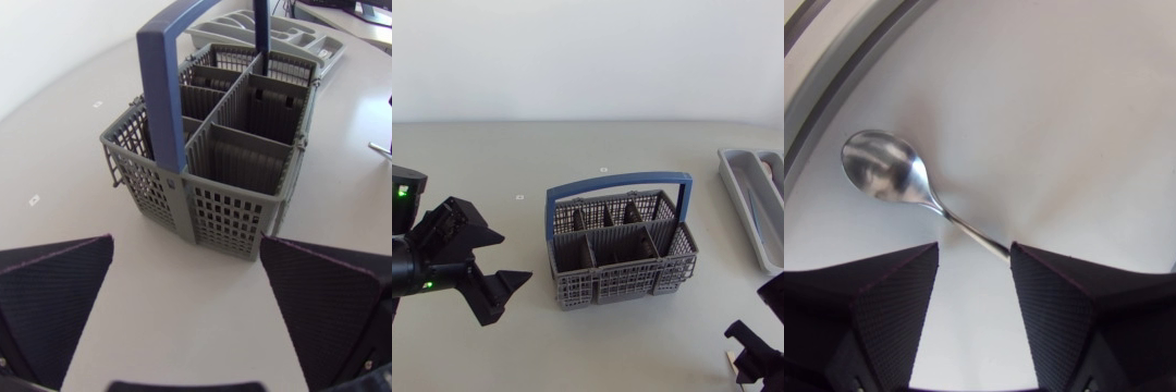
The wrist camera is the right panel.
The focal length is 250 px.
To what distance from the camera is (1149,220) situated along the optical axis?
0.458ft

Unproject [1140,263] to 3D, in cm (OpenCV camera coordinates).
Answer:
(11.7, 5.0, 14.9)

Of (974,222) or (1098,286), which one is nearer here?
(1098,286)

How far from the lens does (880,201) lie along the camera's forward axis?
11.0 cm

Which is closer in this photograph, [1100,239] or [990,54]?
[990,54]

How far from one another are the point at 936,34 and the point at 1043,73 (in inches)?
2.12

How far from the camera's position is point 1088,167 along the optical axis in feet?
0.398

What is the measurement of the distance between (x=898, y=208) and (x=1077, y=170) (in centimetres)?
9.1

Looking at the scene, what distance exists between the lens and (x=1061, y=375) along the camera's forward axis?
6.4 cm

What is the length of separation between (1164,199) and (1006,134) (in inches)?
4.87

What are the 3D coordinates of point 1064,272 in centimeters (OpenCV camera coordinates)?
(2.6, 2.4, 7.1)

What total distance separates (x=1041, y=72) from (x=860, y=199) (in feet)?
0.344

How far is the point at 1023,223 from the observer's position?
4.87 inches

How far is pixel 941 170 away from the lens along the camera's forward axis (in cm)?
11.1

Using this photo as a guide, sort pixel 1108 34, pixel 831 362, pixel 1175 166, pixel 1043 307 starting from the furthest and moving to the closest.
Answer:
pixel 1175 166, pixel 1108 34, pixel 1043 307, pixel 831 362

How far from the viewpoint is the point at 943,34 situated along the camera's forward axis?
0.308ft

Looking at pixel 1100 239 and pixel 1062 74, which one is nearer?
pixel 1062 74

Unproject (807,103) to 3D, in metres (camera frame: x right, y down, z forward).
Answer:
(-0.061, -0.032, 0.067)

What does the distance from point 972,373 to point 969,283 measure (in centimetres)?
9.0

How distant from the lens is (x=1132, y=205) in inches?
5.25

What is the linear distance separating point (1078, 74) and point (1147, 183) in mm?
81

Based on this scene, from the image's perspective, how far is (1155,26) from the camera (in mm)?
104

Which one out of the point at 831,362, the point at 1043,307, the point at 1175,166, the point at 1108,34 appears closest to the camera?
the point at 831,362
